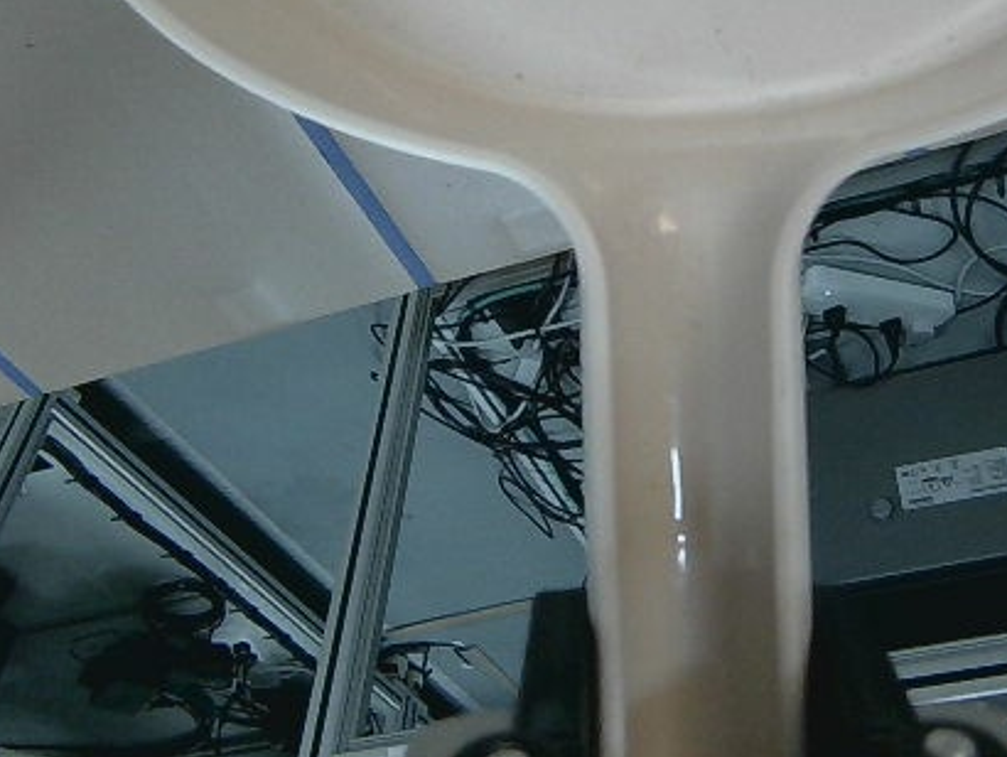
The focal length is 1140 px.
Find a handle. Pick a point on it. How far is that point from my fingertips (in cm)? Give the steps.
Where the fingertips would meet: pixel (693, 657), depth ~ 16.0 cm
Handle: pixel (688, 247), depth ~ 16.6 cm
Forward = object depth - fingertip depth = 16.6 - 16.0 = 0.6 cm
Right of the fingertips ~ 0.0 cm
Down from the fingertips ~ -5.7 cm
Straight-line distance = sqrt(forward**2 + right**2 + down**2) = sqrt(0.6**2 + 0.0**2 + (-5.7)**2) = 5.7 cm
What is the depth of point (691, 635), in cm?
14.7
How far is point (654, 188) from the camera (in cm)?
17.0
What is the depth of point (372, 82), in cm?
19.4
